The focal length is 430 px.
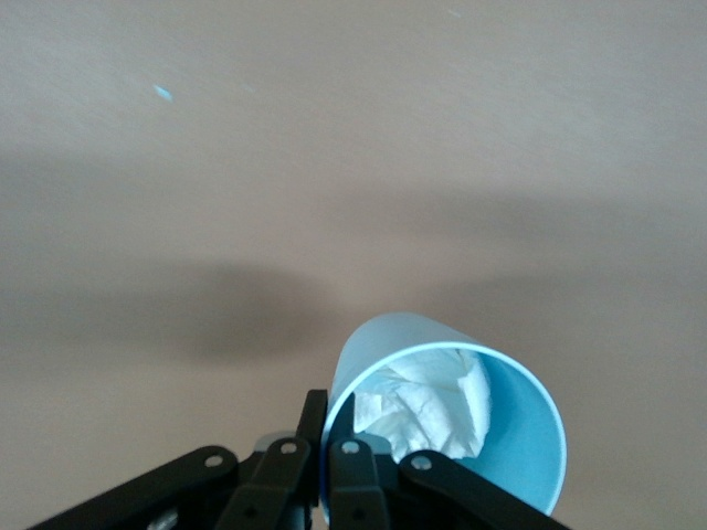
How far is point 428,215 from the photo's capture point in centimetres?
29.3

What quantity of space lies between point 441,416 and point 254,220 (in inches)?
6.76

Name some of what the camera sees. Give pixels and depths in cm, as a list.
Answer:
- blue cup (517, 425): 17.3 cm

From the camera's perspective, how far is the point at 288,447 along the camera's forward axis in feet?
0.394

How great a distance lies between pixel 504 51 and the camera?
268mm

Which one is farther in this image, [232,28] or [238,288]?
[238,288]

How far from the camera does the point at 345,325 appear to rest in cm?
30.9

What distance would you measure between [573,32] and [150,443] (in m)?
0.408

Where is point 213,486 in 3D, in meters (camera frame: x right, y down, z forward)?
(-0.036, 0.054, 0.106)

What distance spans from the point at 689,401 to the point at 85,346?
0.481 meters

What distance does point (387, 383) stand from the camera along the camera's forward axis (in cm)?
18.2

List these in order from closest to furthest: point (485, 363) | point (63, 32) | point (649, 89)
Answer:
1. point (485, 363)
2. point (63, 32)
3. point (649, 89)

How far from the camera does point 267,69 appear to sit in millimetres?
255

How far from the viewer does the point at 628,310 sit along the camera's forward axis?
33.2 cm

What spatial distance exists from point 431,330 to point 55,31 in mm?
263

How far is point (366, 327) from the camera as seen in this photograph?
263 millimetres

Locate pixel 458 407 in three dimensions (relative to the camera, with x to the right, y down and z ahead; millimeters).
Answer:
(43, 58, 180)

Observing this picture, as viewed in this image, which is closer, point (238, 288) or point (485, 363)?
point (485, 363)
